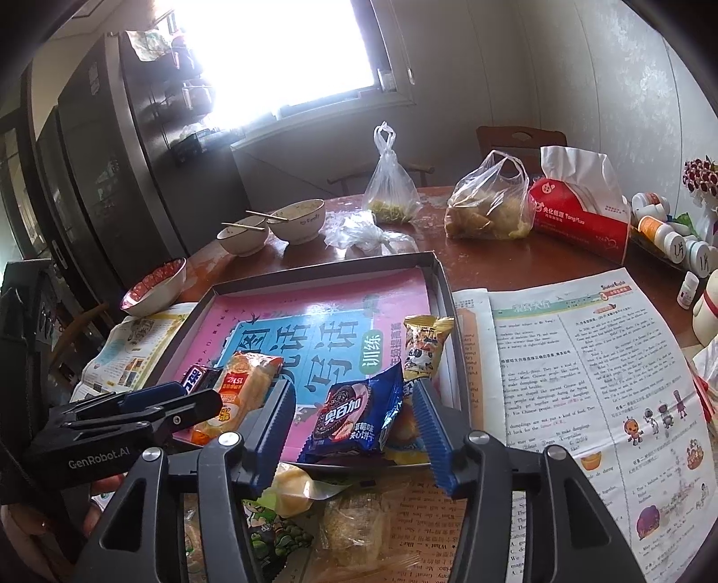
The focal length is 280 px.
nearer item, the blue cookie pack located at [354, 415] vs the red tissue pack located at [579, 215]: the blue cookie pack
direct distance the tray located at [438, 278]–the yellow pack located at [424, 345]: 11.2 cm
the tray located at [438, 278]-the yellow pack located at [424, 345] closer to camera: the yellow pack
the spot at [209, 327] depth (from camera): 32.3 cm
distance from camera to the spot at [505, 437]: 16.0 cm
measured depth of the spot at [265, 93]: 100.7 cm
